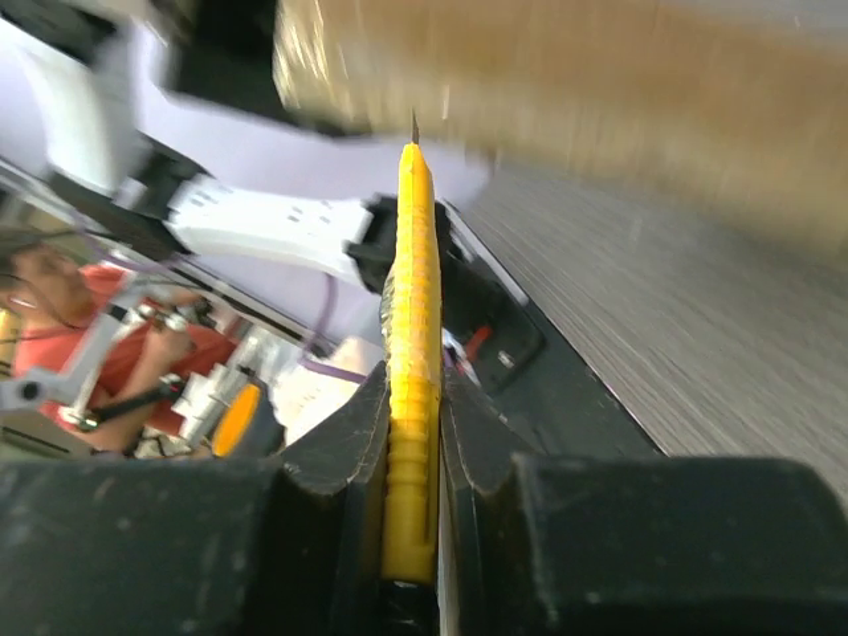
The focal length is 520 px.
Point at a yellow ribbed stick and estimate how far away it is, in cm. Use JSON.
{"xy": [414, 343], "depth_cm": 11.1}
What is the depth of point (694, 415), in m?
0.288
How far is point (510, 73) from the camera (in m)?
0.164
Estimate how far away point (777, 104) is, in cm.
15.2
